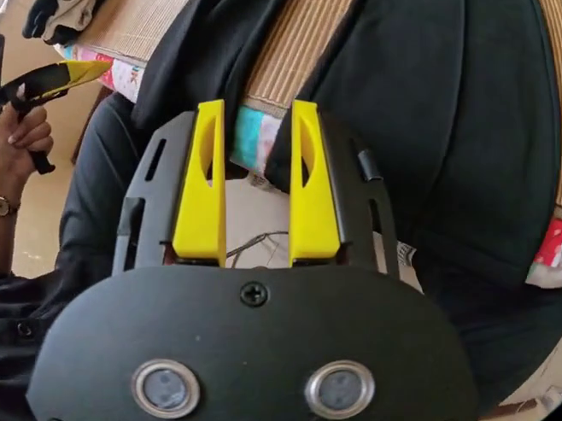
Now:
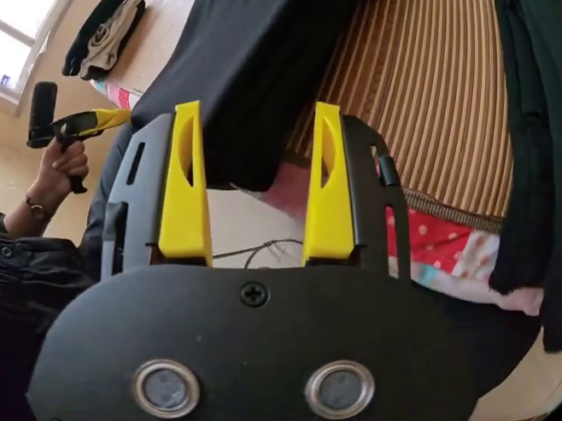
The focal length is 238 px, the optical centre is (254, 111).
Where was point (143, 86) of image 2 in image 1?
[132, 51]
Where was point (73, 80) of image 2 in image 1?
[34, 42]
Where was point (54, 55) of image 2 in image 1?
[14, 15]
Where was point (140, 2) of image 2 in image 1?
out of view
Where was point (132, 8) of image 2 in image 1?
out of view
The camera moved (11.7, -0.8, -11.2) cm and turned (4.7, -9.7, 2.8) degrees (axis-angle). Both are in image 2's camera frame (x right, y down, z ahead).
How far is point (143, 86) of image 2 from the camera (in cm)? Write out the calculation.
Same point in image 1: (132, 51)
Lens distortion: too large to triangulate
Estimated depth ≈ 52.3 cm
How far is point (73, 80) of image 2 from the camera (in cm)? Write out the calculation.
Same point in image 1: (34, 42)
Lens distortion: too large to triangulate
Estimated depth ≈ 137.1 cm
